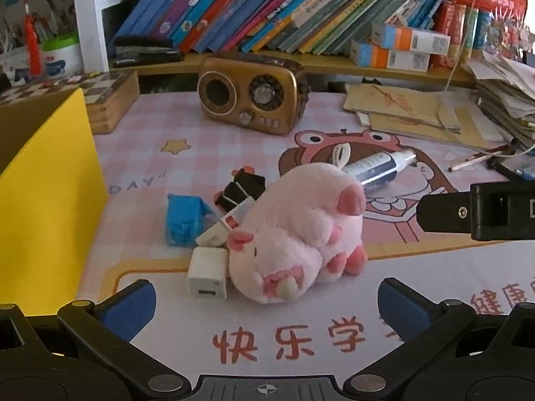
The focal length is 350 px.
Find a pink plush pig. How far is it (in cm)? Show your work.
Position in the image: (307, 216)
Edge pixels: (229, 257), (364, 206)
Size in pixels = √((364 − 229)² + (257 − 206)²) = 144 px
Actual size ≈ 9.2 cm
Distance from the camera = focal length × actual size ÷ size in pixels = 350 × 9.2 ÷ 144 = 22.4 cm
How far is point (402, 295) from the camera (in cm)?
11.4
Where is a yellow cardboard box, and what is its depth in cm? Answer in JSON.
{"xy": [24, 247], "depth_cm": 16.2}
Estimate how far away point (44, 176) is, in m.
0.19
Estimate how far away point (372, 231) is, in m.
0.29
